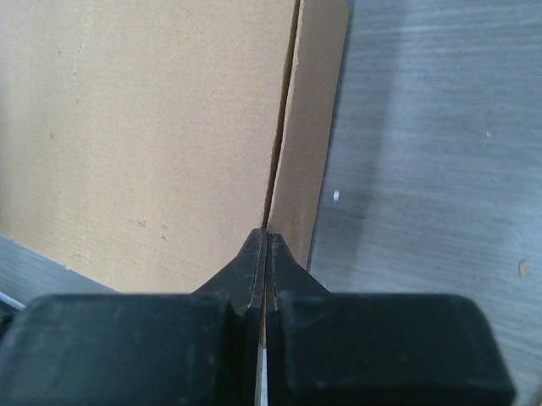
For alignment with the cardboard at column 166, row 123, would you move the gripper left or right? Left for the cardboard at column 166, row 123.
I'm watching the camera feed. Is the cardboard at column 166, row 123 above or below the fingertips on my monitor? In the picture, the cardboard at column 166, row 123 is above the fingertips.
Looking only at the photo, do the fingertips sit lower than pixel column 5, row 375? No.
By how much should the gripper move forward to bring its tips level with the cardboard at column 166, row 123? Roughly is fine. It's 6 centimeters.
